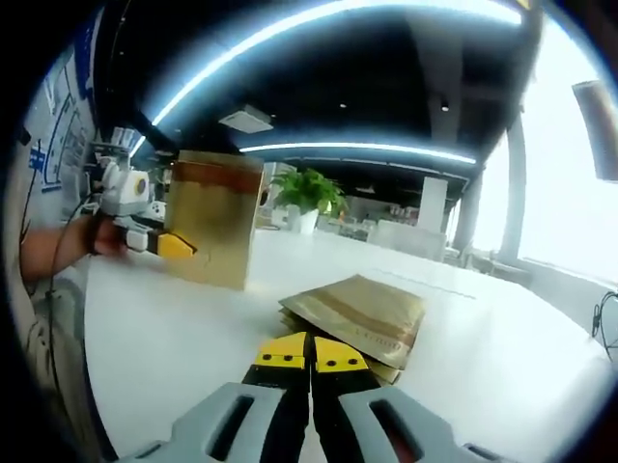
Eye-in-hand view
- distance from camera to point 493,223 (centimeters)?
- Maybe 236.5 centimeters.
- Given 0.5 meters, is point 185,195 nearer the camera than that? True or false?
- True.
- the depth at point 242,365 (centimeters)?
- Its depth is about 12.0 centimeters.
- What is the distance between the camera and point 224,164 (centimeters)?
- 21.8 centimeters or so.
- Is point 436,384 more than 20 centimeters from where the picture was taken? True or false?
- False.
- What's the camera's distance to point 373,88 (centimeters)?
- About 228.7 centimeters from the camera.
